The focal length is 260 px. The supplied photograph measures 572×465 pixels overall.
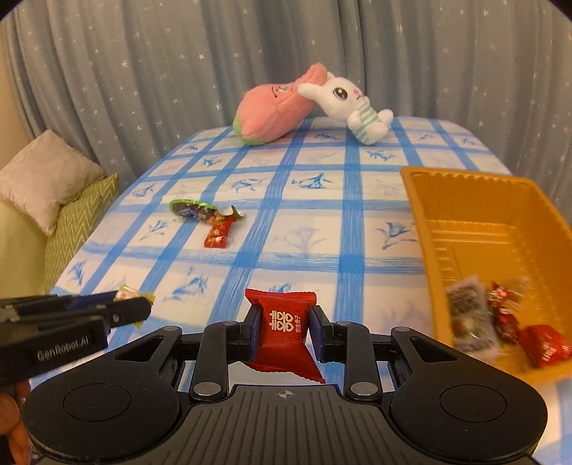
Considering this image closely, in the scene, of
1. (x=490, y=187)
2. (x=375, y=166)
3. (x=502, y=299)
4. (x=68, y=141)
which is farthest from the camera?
(x=68, y=141)

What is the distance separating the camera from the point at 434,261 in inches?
7.24

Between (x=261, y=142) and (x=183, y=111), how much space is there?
0.434 meters

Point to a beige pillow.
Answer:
[47, 175]

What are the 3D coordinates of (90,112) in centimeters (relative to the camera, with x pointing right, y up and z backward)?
(-80.5, 55.8, -78.3)

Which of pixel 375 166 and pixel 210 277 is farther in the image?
pixel 375 166

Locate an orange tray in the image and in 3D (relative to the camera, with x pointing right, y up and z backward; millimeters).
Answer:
(422, 222), at (123, 23, -218)

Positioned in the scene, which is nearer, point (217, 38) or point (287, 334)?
point (287, 334)

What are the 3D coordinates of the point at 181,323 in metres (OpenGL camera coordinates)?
(-0.107, -0.078, -0.253)

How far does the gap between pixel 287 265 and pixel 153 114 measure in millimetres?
842

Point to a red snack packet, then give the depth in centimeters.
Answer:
(284, 331), 12.9 centimeters

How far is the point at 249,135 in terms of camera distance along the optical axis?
19.02 inches

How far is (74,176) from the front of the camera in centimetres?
83.9

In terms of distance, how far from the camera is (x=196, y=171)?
51.4 centimetres

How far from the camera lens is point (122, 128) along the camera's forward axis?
87.2 cm

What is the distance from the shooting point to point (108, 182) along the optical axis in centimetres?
83.4

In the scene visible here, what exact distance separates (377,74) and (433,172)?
49.5cm

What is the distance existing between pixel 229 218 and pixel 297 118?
0.311 m

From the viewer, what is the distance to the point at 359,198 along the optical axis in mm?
361

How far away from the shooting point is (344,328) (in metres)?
0.094
